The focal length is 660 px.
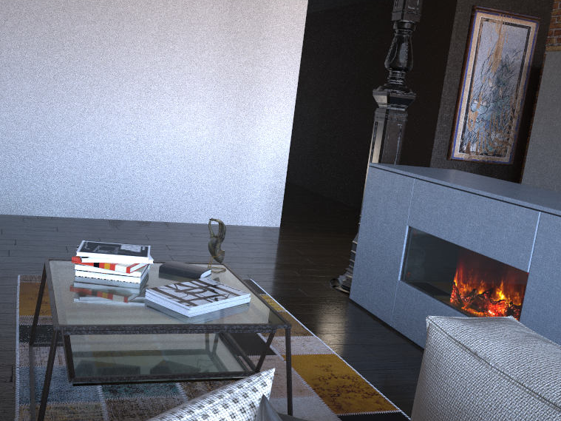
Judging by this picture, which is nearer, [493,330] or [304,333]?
[493,330]

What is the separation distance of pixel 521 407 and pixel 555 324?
1357mm

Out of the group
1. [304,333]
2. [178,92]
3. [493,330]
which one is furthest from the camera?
[178,92]

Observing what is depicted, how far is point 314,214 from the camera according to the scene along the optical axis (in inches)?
278

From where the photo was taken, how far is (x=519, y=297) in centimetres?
272

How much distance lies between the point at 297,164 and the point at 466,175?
5880 mm

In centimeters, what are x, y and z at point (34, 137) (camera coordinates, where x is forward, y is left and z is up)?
(513, 196, 58)

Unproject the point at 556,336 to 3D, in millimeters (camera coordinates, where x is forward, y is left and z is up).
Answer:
(2519, -1034, -473)

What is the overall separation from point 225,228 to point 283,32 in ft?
11.4

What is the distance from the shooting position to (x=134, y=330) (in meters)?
1.99

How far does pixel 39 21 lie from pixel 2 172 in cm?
121

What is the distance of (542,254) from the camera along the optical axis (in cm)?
260

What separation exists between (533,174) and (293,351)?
3.66 meters

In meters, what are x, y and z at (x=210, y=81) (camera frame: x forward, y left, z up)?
(5.58, 0.60, 1.09)

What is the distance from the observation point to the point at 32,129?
5.12 metres

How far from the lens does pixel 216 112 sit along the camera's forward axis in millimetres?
5644

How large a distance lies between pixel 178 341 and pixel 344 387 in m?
0.73

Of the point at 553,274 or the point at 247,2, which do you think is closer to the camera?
the point at 553,274

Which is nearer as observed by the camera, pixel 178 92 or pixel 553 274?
pixel 553 274

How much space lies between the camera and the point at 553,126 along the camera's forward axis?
5.67 meters

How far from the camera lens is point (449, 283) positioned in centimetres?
315

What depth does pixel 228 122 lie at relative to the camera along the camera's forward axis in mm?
5701

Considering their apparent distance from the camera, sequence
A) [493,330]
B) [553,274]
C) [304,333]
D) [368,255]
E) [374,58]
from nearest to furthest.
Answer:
[493,330] < [553,274] < [304,333] < [368,255] < [374,58]
